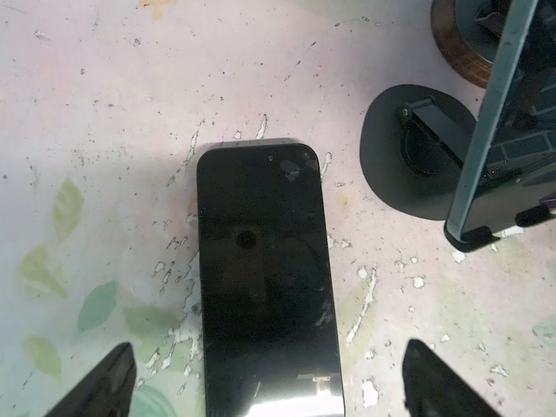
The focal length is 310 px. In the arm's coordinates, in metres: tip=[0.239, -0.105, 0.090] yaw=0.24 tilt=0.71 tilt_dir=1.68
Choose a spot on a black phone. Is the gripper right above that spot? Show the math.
Black phone: pixel (267, 300)
Where the gripper would land: (247, 311)
Offset right in the picture ≈ 0.010 m
Offset up in the picture ≈ 0.005 m
Picture right, in the arm's axes = (cos(yaw), sin(yaw)) = (cos(0.24), sin(0.24)) = (0.971, 0.238)
Picture up, in the arm's axes = (-sin(yaw), cos(yaw)) = (-0.238, 0.971)
Move = offset right × picture right + offset up × picture up = 0.010 × (0.971, 0.238) + 0.005 × (-0.238, 0.971) = (0.009, 0.007) m
New position = tip + move = (0.239, -0.105) + (0.009, 0.007) = (0.248, -0.098) m
Length of the move = √(0.009² + 0.007²) = 0.011 m
Lined up (within 0.02 m)? 0.011 < 0.02, so yes
